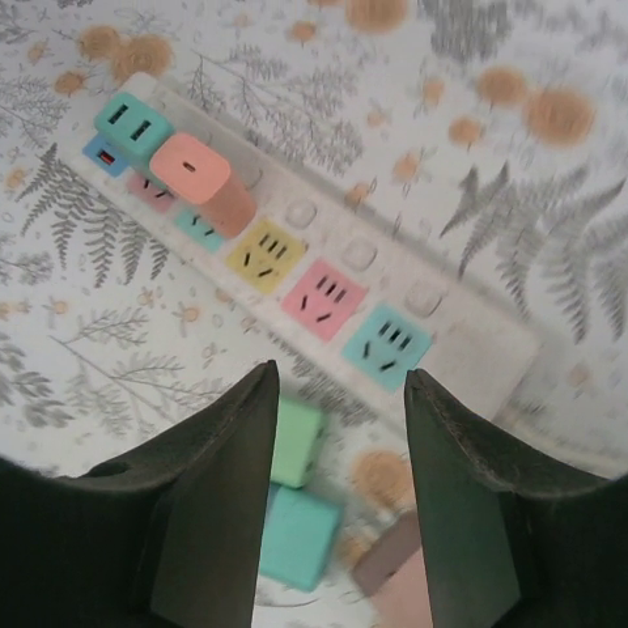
Q: Would a rule saying the gripper must be to the left of the long white plastic power strip, in the camera's view, be satisfied?
A: yes
Q: Which way, right or left in the camera's view, would the teal plug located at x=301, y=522 move if kicked on the side turned toward the long white plastic power strip?
A: left
Q: If you slide a sheet of paper down over the printed photo from its top edge, which of the teal plug or the pink socket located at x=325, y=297 gets hidden first?
A: the pink socket
